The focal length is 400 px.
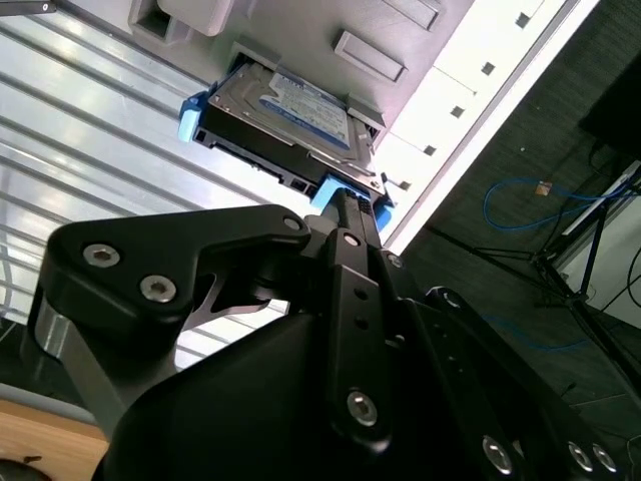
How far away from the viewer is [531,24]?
30.1 cm

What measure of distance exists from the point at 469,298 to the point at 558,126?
25.84 inches

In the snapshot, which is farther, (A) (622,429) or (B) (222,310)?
(A) (622,429)

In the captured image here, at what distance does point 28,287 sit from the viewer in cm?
45.0

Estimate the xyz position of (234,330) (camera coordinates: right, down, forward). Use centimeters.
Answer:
(-10.3, 11.1, 47.9)

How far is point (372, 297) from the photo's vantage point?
0.317 ft

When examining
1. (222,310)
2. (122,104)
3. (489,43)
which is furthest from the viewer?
(122,104)

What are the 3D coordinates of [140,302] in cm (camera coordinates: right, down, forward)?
(-3.1, 1.1, 6.9)

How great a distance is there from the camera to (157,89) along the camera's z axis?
1.092ft

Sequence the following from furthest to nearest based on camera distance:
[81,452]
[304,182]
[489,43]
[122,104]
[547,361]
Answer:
1. [547,361]
2. [81,452]
3. [122,104]
4. [489,43]
5. [304,182]

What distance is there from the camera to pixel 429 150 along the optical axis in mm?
358

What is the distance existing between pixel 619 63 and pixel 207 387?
1360 millimetres

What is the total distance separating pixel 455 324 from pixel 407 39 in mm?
261

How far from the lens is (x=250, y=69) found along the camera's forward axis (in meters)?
0.26

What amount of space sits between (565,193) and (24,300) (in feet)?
4.57

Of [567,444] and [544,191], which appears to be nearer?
[567,444]

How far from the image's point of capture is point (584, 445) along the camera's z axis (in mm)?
83

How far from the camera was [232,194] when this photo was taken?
385 millimetres

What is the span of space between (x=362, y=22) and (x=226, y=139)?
170 mm

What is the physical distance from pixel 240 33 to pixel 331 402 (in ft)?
1.01

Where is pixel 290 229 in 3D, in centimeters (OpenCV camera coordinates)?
(-0.8, -0.2, 11.3)

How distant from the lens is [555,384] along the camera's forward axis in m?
1.73

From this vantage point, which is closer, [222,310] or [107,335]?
[107,335]
